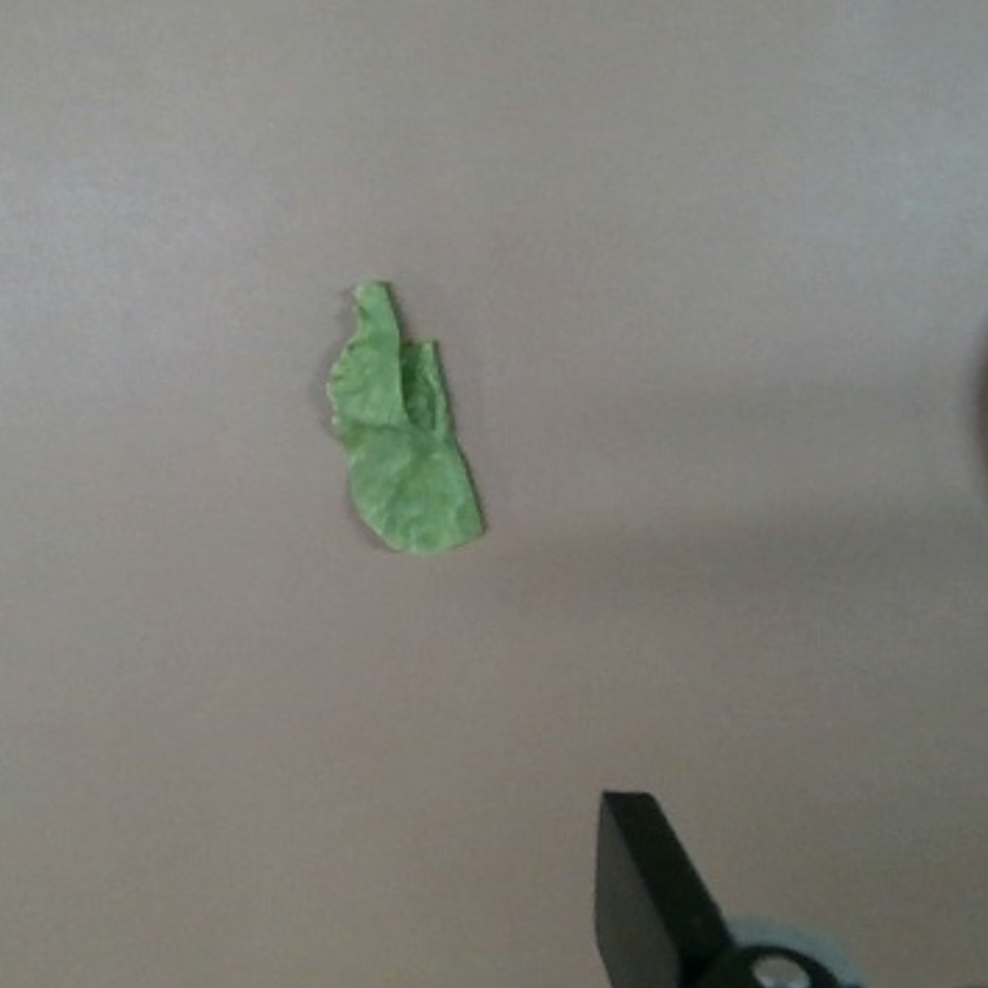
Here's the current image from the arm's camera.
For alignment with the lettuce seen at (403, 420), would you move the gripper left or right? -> right
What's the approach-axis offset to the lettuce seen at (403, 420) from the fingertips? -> 41.6 cm
